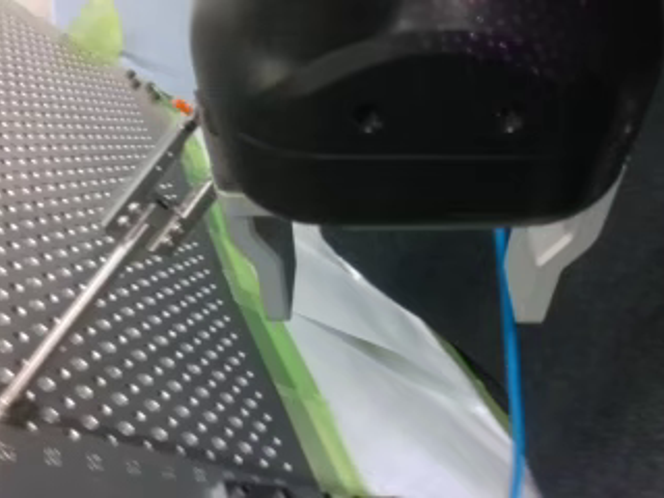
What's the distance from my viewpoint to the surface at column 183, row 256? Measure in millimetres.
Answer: Roughly 526 millimetres from the viewpoint.
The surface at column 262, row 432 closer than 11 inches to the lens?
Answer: nope
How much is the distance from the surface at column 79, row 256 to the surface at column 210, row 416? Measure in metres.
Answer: ~0.139 metres
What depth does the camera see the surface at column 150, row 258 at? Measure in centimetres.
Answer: 48.6 centimetres or so.
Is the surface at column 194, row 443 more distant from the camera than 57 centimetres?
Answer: nope
